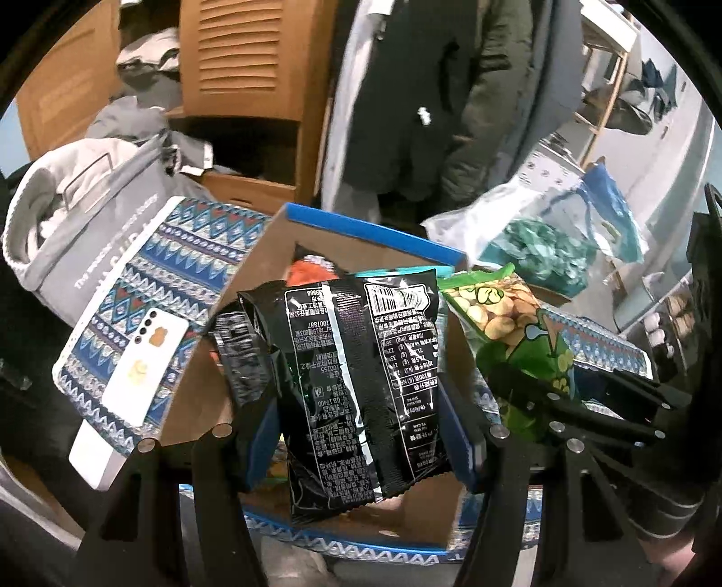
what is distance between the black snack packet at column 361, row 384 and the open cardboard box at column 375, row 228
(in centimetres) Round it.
It comes to 24 centimetres.
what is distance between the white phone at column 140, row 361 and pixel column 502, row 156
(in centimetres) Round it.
It comes to 71 centimetres.
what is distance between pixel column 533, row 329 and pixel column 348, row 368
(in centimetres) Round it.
It comes to 10 centimetres.
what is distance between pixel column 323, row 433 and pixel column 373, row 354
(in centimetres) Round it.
It comes to 4 centimetres.
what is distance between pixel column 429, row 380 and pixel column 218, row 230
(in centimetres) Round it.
It comes to 42 centimetres.
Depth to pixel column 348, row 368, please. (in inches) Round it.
Maybe 4 inches.
